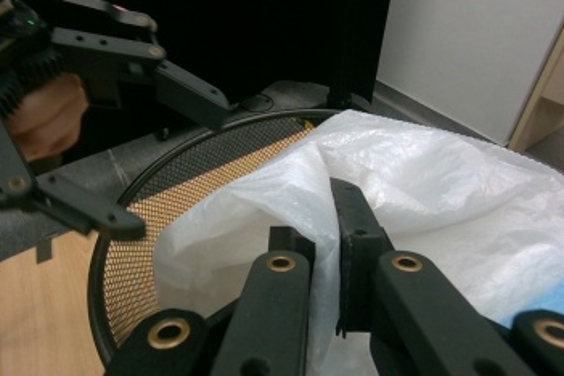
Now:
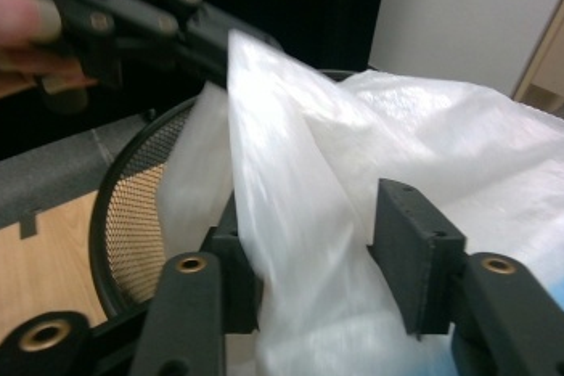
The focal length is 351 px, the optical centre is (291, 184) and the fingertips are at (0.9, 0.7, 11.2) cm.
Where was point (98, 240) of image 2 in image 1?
[97, 284]
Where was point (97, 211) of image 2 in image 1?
[97, 255]
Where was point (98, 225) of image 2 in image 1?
[98, 269]
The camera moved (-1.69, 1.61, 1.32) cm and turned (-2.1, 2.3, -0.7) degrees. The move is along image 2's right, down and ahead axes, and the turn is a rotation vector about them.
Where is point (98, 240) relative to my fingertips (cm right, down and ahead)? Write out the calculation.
Match in image 1: (97, 284)
Lens distortion: small
With the camera's turn undone = (97, 284) rotated by (2.1, -2.3, 0.7) degrees = (79, 270)
Disparity in y = 270 - 240 = 30 px
Pixels from centre = 270 - 184 = 86 px
Depth = (focal length · move down - pixels from centre · move ahead) / disparity = (351 · 1.61 - 86 · 1.32) / 30 = (565.11 - 113.52) / 30 = 451.59 / 30 = 15.1 cm
Right of the camera = (x - centre x) · depth / focal length = (98 - 291) · 15.1 / 351 = -8.3 cm
Down from the camera = (y - centre y) · depth / focal length = (240 - 184) · 15.1 / 351 = 2.4 cm
Offset = (right, down, depth) - fingertips = (-8.3, 2.4, 15.1) - (0.9, 0.7, 11.2) = (-9.2, 1.7, 3.9) cm
Would closing now pinch that exact spot? no
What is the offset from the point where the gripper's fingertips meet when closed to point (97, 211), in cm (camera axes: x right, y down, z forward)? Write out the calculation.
Match in image 1: (97, 255)
Lens distortion: small
With the camera's turn undone = (97, 255) rotated by (2.1, -2.3, 0.7) degrees = (79, 241)
Disparity in y = 241 - 211 = 30 px
Pixels from centre = 241 - 184 = 57 px
Depth = (focal length · move down - pixels from centre · move ahead) / disparity = (351 · 1.61 - 57 · 1.32) / 30 = (565.11 - 75.24) / 30 = 489.87 / 30 = 16.3 cm
Right of the camera = (x - centre x) · depth / focal length = (97 - 291) · 16.3 / 351 = -9.0 cm
Down from the camera = (y - centre y) · depth / focal length = (211 - 184) · 16.3 / 351 = 1.3 cm
Offset = (right, down, depth) - fingertips = (-9.0, 1.3, 16.3) - (0.9, 0.7, 11.2) = (-9.9, 0.6, 5.1) cm
Would closing now pinch that exact spot? no
